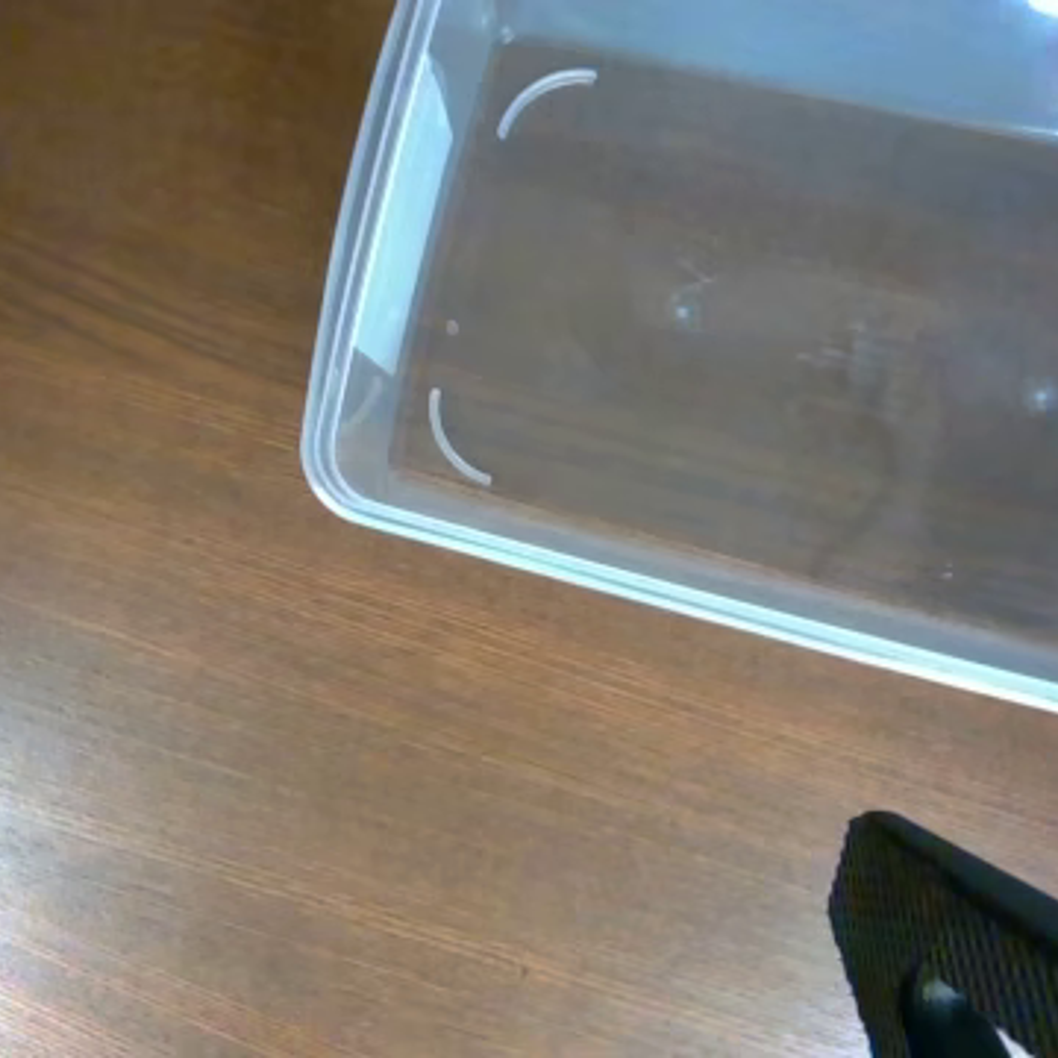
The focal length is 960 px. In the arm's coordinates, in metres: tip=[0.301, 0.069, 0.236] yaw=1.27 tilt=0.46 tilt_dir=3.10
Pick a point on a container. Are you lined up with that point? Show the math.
Container: at (821, 342)
Going straight down, the gripper lands at: (474, 618)
Error right in the image ≈ 0.117 m
Error up in the image ≈ 0.097 m
Image right, in the arm's axes = (cos(yaw), sin(yaw)) = (cos(1.27), sin(1.27)) = (0.296, 0.955)
Image up, in the arm's axes = (-sin(yaw), cos(yaw)) = (-0.955, 0.296)
Move = error right * image right + error up * image up = 0.117 * (0.296, 0.955) + 0.097 * (-0.955, 0.296) = (-0.058, 0.140) m
New position = tip + move = (0.301, 0.069) + (-0.058, 0.140) = (0.243, 0.209) m
Distance to move = sqrt((-0.058)^2 + 0.140^2) = 0.152 m
Lined up (within 0.02 m)? 0.152 >= 0.02, so no
